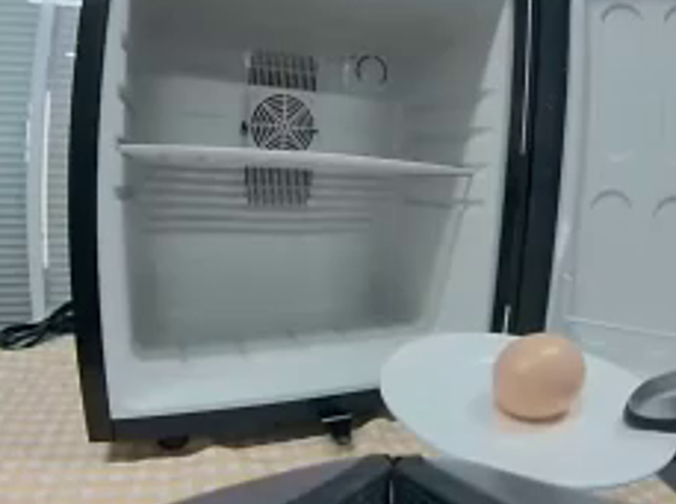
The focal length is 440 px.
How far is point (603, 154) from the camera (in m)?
0.390
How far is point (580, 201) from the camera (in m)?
0.404
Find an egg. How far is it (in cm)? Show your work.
Position in the image: (535, 372)
Edges: (494, 378), (583, 378)
Apparent size = 583 - 494 = 89 px
Actual size ≈ 4.5 cm
Distance from the camera = focal length * actual size / apparent size = 440 * 4.5 / 89 = 22.2 cm
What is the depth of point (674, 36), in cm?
34.4
